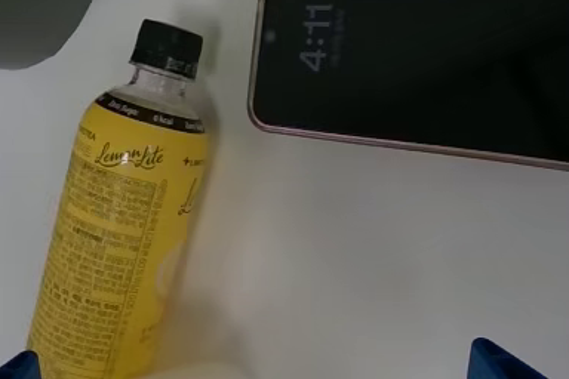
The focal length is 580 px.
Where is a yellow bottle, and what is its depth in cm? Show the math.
Location: (135, 170)
Endpoints: (58, 214), (182, 244)
Span in the image = √((182 - 58)² + (244 - 214)²) = 128 px
Real span ≈ 6.0 cm
Depth = focal length · real span / span in the image = 580 · 6.0 / 128 = 27.2 cm
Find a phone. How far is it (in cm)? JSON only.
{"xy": [517, 42], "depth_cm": 19.3}
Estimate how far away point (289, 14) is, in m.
0.235
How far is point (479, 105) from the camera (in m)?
0.200
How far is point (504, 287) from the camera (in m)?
0.234
